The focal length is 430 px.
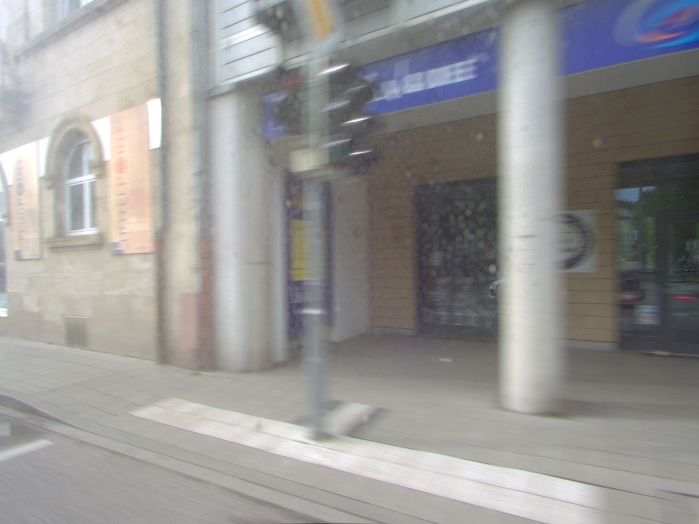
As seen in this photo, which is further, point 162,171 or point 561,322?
point 162,171

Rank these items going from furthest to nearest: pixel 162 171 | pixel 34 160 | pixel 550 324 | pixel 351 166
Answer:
pixel 34 160 > pixel 162 171 > pixel 550 324 > pixel 351 166

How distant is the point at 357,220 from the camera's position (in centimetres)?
887

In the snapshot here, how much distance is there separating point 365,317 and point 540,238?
5.29 meters

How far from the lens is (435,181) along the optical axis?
8586mm

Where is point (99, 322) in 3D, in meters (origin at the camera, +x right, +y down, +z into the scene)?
(-4.30, 1.00, 7.11)

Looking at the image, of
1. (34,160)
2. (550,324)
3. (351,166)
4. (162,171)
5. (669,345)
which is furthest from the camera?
(34,160)

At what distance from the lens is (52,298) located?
26.0 feet

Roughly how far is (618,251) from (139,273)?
7.83 m

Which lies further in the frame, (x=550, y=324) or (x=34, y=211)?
(x=34, y=211)

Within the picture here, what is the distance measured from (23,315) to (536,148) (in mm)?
9739

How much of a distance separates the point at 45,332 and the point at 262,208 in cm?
555

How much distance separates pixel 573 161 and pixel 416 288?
11.5 ft

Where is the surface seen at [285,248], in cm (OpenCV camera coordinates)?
(-103, -20, 685)

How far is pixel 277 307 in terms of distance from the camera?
21.6 ft

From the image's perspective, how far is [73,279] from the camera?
7535mm

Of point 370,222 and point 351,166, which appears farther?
point 370,222

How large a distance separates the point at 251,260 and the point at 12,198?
6.47 metres

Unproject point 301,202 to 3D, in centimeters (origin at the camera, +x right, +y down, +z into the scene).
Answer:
(-82, -97, 728)

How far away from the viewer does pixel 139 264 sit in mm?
6604

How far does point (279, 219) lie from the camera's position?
21.8 ft

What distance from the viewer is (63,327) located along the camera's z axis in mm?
7708

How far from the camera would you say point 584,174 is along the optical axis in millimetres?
7405
